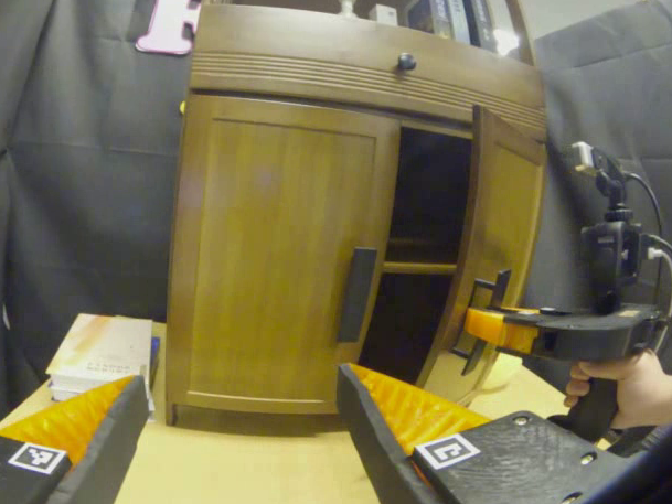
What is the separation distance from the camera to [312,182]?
455mm

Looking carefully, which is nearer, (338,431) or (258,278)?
(258,278)

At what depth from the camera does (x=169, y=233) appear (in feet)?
2.988

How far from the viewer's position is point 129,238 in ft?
2.844

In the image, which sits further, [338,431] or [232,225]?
[338,431]

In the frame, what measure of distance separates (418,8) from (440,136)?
462 millimetres

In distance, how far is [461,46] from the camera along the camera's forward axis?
1.499ft

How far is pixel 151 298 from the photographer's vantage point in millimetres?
932

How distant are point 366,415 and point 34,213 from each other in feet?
3.407

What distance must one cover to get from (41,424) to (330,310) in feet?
1.472

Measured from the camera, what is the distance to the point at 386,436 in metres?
0.102

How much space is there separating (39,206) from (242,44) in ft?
2.606

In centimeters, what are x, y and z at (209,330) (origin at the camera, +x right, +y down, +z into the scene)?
(-17.9, 13.6, 48.5)

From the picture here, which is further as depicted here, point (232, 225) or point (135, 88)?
point (135, 88)

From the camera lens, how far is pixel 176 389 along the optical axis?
1.664ft

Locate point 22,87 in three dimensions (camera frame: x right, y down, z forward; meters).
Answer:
(-0.855, -0.512, 0.586)

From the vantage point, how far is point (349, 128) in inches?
17.52

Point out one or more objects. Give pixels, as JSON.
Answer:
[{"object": "light wood floor", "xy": [247, 491]}]
